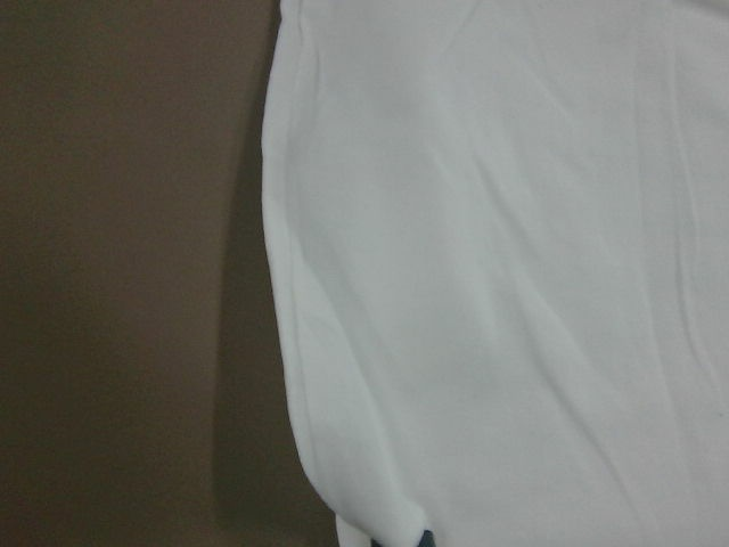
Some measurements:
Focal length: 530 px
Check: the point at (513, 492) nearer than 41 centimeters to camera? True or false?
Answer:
true
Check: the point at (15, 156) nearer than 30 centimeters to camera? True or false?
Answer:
true
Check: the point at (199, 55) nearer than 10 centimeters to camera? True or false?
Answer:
false
